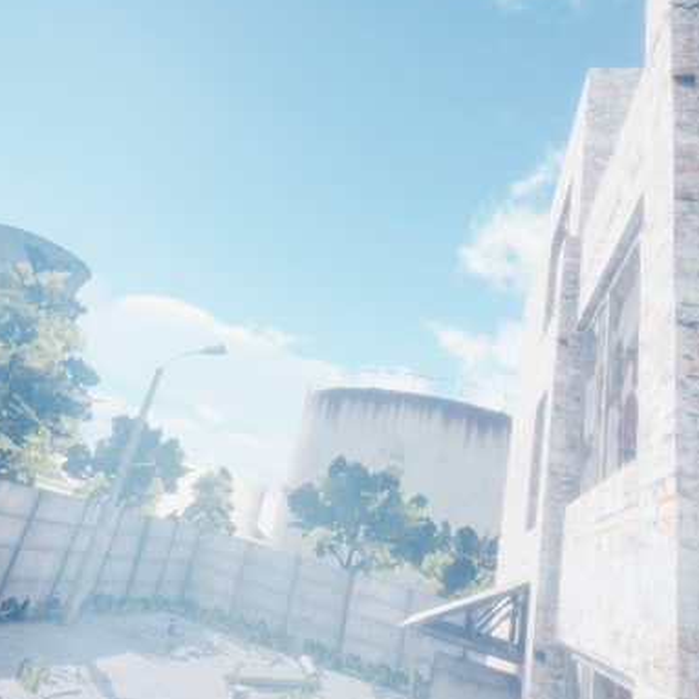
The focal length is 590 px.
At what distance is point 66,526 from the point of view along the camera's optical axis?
70.3 feet

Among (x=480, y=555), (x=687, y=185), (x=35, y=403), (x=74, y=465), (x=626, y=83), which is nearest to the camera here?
(x=687, y=185)

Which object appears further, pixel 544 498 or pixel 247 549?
pixel 247 549

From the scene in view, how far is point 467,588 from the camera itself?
34.6m

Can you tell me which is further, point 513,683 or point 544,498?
point 513,683

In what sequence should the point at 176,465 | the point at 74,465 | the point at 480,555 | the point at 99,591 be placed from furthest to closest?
the point at 480,555, the point at 176,465, the point at 74,465, the point at 99,591

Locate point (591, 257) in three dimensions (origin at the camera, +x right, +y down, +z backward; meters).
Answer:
(2.85, -1.16, -7.15)

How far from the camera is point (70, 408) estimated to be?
18742 millimetres

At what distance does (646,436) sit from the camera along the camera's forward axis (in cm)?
340

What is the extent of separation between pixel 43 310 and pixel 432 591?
92.1 ft

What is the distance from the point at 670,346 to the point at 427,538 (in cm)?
3286

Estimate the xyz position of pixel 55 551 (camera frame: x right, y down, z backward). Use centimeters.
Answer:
(-1052, 701, -2115)

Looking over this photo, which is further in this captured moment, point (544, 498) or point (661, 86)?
point (544, 498)

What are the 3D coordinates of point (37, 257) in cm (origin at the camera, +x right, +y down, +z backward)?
(-1180, -356, -2088)

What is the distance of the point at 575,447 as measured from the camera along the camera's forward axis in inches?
290

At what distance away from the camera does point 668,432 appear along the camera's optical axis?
3045 millimetres

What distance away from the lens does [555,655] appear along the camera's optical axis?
22.0ft

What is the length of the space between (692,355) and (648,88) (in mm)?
2301

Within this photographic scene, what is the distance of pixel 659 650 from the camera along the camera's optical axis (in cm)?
289

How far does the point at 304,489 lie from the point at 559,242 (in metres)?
26.8

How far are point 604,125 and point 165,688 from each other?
1715cm

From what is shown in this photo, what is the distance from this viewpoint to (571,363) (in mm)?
7689

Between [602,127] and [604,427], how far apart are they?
545 cm
